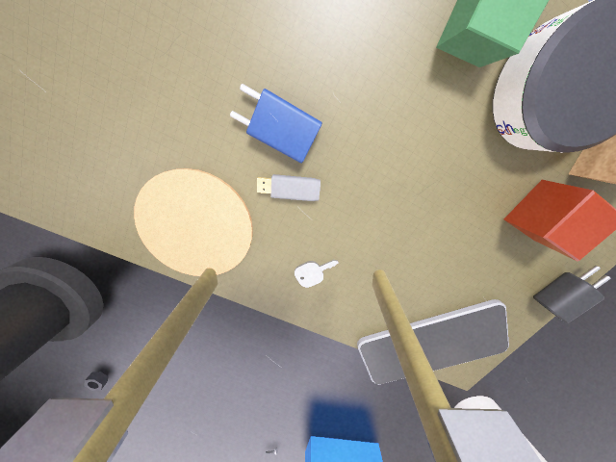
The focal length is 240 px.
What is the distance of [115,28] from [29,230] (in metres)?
0.193

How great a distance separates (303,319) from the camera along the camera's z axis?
0.851 feet

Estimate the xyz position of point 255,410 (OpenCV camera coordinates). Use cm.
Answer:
(-7.1, 24.4, 32.2)

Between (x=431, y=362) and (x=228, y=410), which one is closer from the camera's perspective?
(x=431, y=362)

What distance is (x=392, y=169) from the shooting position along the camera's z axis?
197mm

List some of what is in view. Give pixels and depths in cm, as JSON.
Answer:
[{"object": "charger", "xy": [280, 124], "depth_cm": 16.7}, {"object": "key", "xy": [312, 272], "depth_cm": 23.2}, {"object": "plug", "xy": [290, 187], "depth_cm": 19.2}, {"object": "block", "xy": [489, 29], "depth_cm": 13.3}, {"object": "can", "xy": [561, 83], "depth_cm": 14.4}, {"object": "coaster", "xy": [192, 221], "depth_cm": 20.9}]

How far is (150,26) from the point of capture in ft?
0.521

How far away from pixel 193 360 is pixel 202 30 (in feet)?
1.056

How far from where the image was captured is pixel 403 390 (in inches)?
12.16

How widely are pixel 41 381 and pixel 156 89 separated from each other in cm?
38.5

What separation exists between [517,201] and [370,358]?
8.50 inches

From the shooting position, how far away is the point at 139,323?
0.261 metres

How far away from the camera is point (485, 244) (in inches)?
8.89

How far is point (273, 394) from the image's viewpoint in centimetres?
30.9

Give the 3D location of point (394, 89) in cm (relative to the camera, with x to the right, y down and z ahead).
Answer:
(6.3, -10.4, 17.5)

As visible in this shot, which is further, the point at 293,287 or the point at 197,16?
the point at 293,287

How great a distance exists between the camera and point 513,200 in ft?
0.685

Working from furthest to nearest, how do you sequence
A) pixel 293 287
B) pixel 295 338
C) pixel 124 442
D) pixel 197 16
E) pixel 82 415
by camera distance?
pixel 124 442
pixel 295 338
pixel 293 287
pixel 197 16
pixel 82 415
